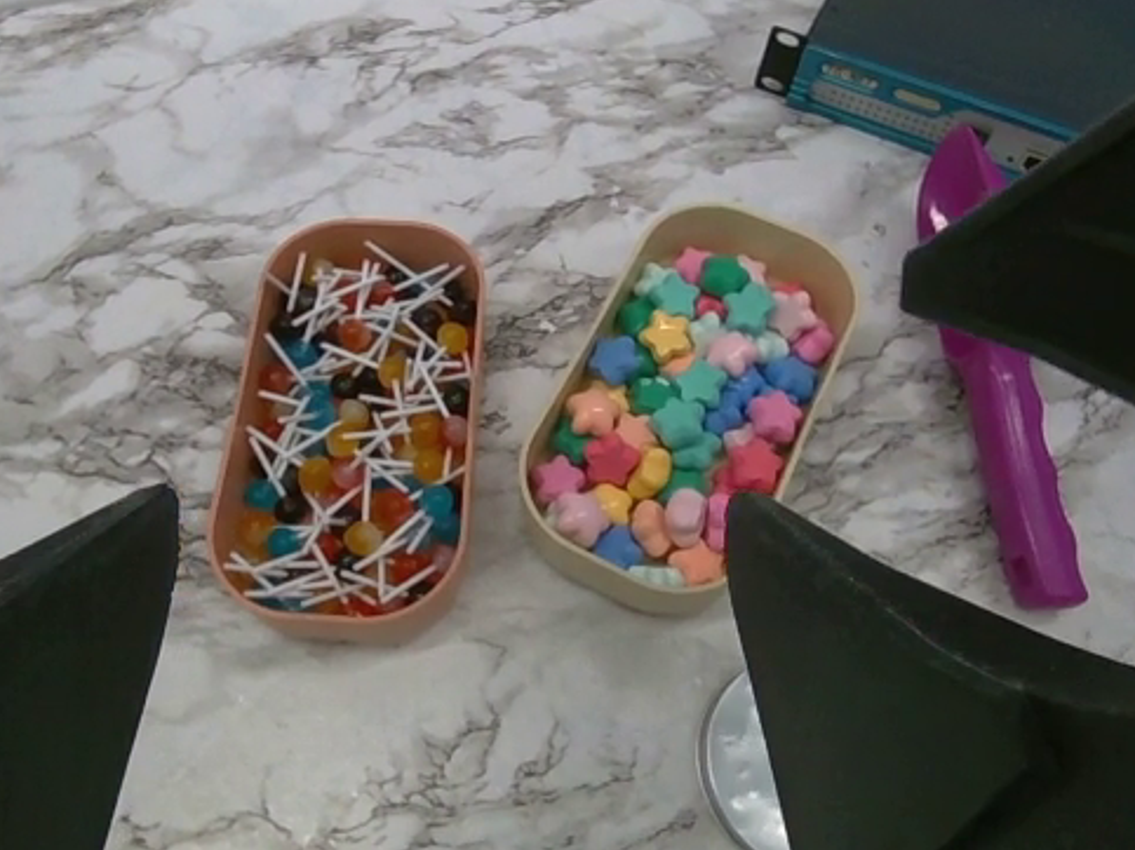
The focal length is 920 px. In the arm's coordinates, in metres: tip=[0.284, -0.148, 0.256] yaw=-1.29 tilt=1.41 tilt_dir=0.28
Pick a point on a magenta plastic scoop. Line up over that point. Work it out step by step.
Magenta plastic scoop: pixel (1039, 555)
Where the gripper would land: (480, 764)
Error right in the image ≈ 0.228 m
Error up in the image ≈ 0.075 m
Image right, in the arm's axes = (cos(yaw), sin(yaw)) = (cos(-1.29), sin(-1.29)) = (0.277, -0.961)
Image up, in the arm's axes = (-sin(yaw), cos(yaw)) = (0.961, 0.277)
Move = error right * image right + error up * image up = 0.228 * (0.277, -0.961) + 0.075 * (0.961, 0.277) = (0.135, -0.198) m
Target = tip + move = (0.284, -0.148) + (0.135, -0.198) = (0.419, -0.346) m
Length of the move = sqrt(0.135^2 + (-0.198)^2) = 0.240 m
Lined up before the move (within 0.02 m)? 0.240 >= 0.02, so no
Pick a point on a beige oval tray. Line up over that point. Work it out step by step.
Beige oval tray: pixel (795, 257)
Where the gripper would land: (480, 764)
Error right in the image ≈ 0.149 m
Error up in the image ≈ 0.221 m
Image right, in the arm's axes = (cos(yaw), sin(yaw)) = (cos(-1.29), sin(-1.29)) = (0.277, -0.961)
Image up, in the arm's axes = (-sin(yaw), cos(yaw)) = (0.961, 0.277)
Move = error right * image right + error up * image up = 0.149 * (0.277, -0.961) + 0.221 * (0.961, 0.277) = (0.254, -0.082) m
Target = tip + move = (0.284, -0.148) + (0.254, -0.082) = (0.538, -0.230) m
Length of the move = sqrt(0.254^2 + (-0.082)^2) = 0.267 m
Lined up before the move (within 0.02 m)? 0.267 >= 0.02, so no
